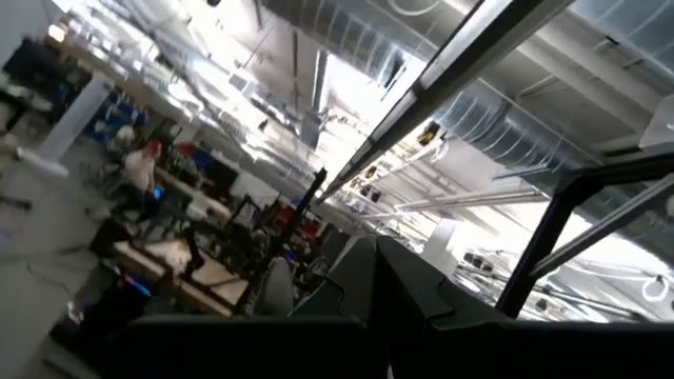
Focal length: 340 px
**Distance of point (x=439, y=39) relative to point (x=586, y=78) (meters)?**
0.967

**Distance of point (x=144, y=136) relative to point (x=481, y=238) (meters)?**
5.508

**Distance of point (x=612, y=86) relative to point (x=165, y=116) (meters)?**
5.614

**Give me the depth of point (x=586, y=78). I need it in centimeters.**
209.3

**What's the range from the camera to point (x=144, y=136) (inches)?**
211.3

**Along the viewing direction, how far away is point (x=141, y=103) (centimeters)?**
536.5

